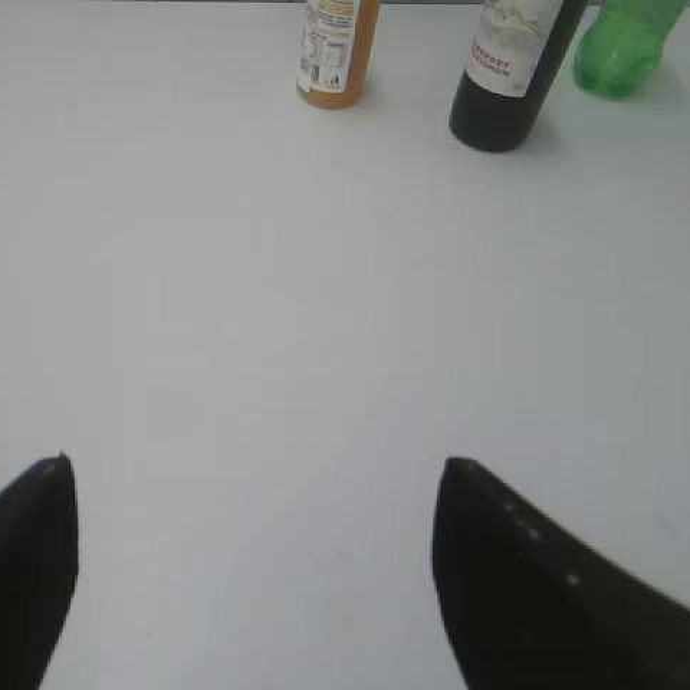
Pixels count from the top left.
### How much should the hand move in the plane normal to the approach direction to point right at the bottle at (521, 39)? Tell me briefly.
Shift 17.0 centimeters right and 8.4 centimeters up.

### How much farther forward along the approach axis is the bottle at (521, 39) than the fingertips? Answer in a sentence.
Measured along the approach axis, the fingertips are short of the bottle at (521, 39) by 38.0 centimeters.

